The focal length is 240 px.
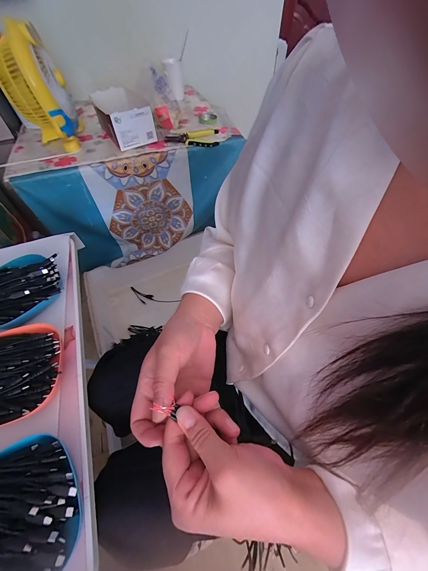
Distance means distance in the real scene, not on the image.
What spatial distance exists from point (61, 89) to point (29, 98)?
160mm

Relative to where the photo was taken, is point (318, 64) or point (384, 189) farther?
point (318, 64)

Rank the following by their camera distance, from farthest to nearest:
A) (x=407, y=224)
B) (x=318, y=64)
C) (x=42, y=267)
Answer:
(x=42, y=267), (x=318, y=64), (x=407, y=224)

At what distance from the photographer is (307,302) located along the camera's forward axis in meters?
0.215

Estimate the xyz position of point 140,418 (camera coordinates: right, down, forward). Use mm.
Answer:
(-71, 129, 230)

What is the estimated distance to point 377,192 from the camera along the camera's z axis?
0.534ft

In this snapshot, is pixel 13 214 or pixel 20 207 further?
pixel 20 207

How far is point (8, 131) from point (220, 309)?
997 mm

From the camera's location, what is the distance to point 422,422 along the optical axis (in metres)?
0.137

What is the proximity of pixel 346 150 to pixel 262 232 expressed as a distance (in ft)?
0.336

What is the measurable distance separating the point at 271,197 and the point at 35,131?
3.266ft

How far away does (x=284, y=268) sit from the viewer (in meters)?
0.233

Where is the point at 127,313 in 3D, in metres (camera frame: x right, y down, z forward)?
(-0.353, 0.115, 0.968)

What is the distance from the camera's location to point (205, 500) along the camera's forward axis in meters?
0.165

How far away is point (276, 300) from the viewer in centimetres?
24.3

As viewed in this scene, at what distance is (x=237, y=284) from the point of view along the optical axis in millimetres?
302

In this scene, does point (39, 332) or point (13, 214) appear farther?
point (13, 214)

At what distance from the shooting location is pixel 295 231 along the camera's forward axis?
20.9cm

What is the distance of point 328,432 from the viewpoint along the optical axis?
188 millimetres

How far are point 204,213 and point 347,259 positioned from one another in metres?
0.835

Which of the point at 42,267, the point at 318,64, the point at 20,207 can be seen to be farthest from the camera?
the point at 20,207

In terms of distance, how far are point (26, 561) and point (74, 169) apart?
0.782 meters

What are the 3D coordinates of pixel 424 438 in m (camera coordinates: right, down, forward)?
(0.116, 0.085, 0.135)
